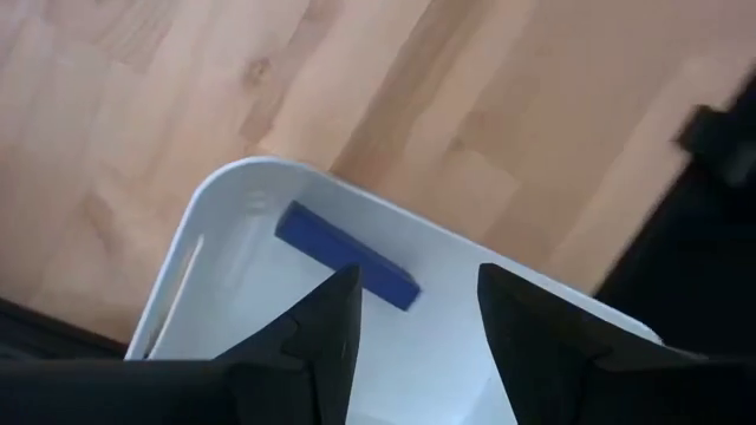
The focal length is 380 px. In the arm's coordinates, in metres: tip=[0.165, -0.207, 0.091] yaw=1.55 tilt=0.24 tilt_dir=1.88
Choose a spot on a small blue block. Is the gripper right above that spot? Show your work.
Small blue block: pixel (305, 230)
Going straight down, the gripper lands at: (359, 203)
Gap right in the picture ~ -0.030 m
Gap up in the picture ~ -0.009 m
Picture right, in the arm's axes = (cos(yaw), sin(yaw)) = (cos(1.55), sin(1.55)) = (0.021, 1.000)
Picture up, in the arm's axes = (-sin(yaw), cos(yaw)) = (-1.000, 0.021)
Move = gap right * picture right + gap up * picture up = -0.030 * (0.021, 1.000) + (-0.009) * (-1.000, 0.021) = (0.008, -0.030) m
Goal = tip + move = (0.165, -0.207) + (0.008, -0.030) = (0.173, -0.237) m
Length of the move = sqrt(0.008**2 + (-0.030)**2) = 0.031 m
Lined up (within 0.02 m)? 0.031 >= 0.02, so no
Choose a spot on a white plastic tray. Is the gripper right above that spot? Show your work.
White plastic tray: pixel (234, 276)
Going straight down, the gripper lands at: (359, 203)
Gap right in the picture ~ -0.067 m
Gap up in the picture ~ -0.036 m
Picture right, in the arm's axes = (cos(yaw), sin(yaw)) = (cos(1.55), sin(1.55)) = (0.021, 1.000)
Picture up, in the arm's axes = (-sin(yaw), cos(yaw)) = (-1.000, 0.021)
Move = gap right * picture right + gap up * picture up = -0.067 * (0.021, 1.000) + (-0.036) * (-1.000, 0.021) = (0.035, -0.068) m
Goal = tip + move = (0.165, -0.207) + (0.035, -0.068) = (0.200, -0.275) m
Length of the move = sqrt(0.035**2 + (-0.068)**2) = 0.076 m
Lined up (within 0.02 m)? 0.076 >= 0.02, so no
